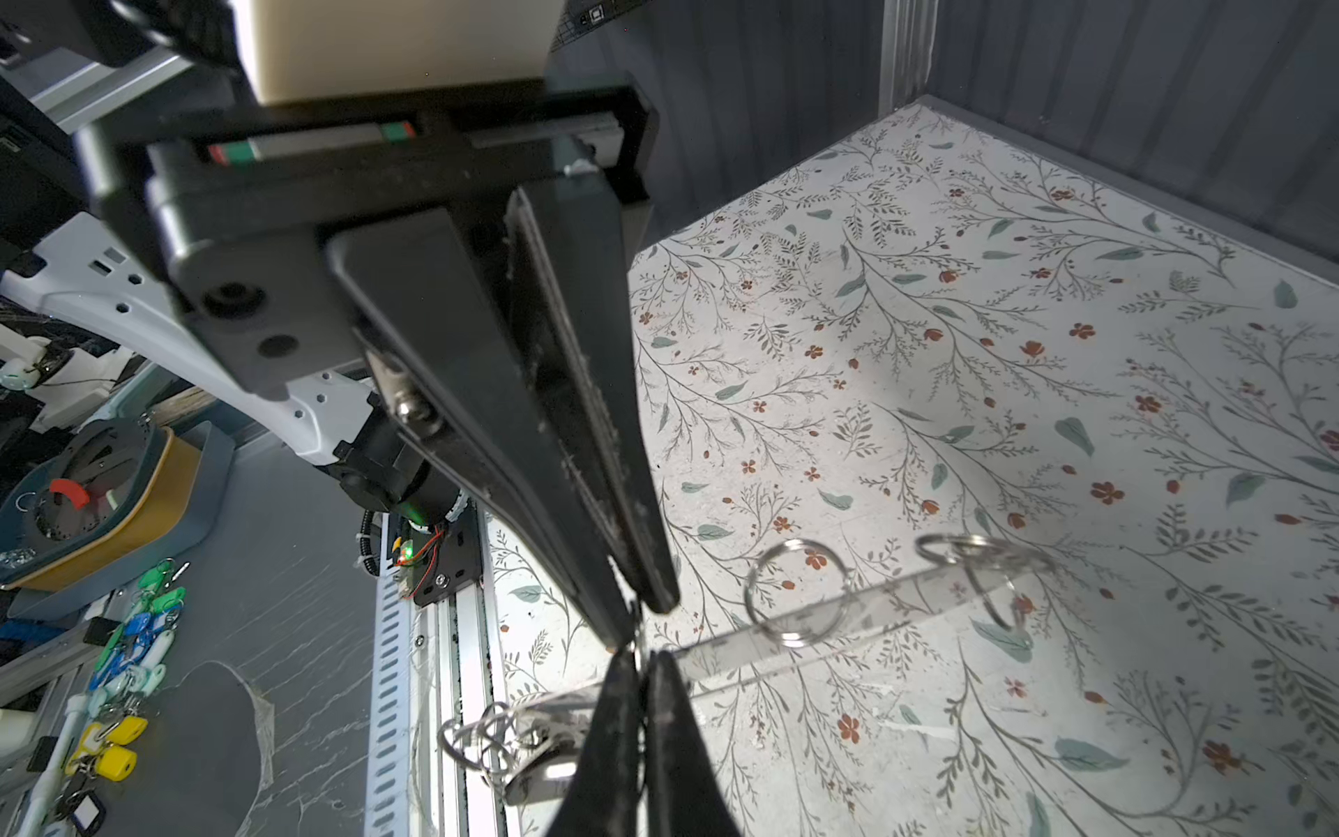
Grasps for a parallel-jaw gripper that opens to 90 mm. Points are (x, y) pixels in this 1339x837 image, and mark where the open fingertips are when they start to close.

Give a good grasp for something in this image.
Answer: [[508, 808], [513, 693]]

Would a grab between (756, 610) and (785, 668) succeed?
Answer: Yes

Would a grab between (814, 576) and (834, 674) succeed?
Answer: Yes

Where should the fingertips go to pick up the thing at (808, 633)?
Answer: [[800, 591], [828, 661]]

